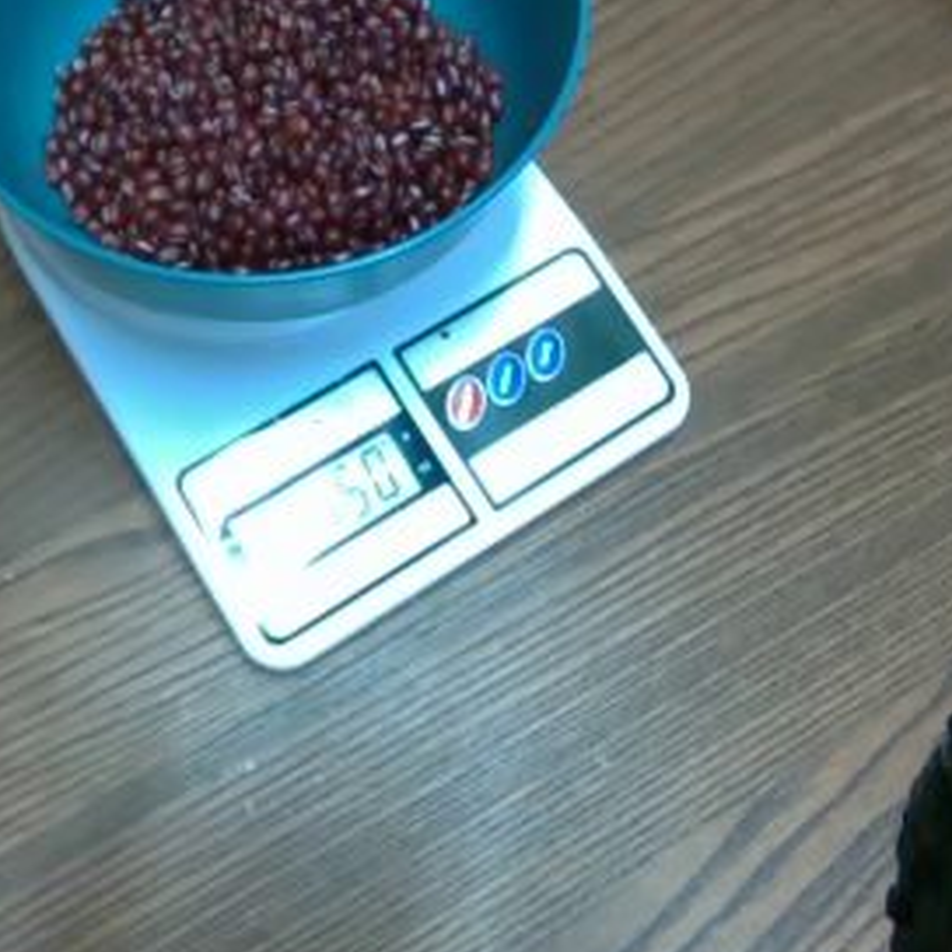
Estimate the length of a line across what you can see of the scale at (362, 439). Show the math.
Real span ≈ 15.2 cm
Opposite edges: (130, 450), (563, 199)
Span in the image = √((563 − 130)² + (450 − 199)²) = 500 px
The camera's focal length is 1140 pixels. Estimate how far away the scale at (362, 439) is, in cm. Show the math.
Depth = focal length × real span ÷ span in the image = 1140 × 15.2 ÷ 500 = 34.7 cm
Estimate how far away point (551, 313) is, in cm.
34.4
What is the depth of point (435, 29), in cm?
34.2
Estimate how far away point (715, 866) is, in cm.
30.9
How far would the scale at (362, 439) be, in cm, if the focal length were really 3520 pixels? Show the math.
Depth = focal length × real span ÷ span in the image = 3520 × 15.2 ÷ 500 = 107.0 cm
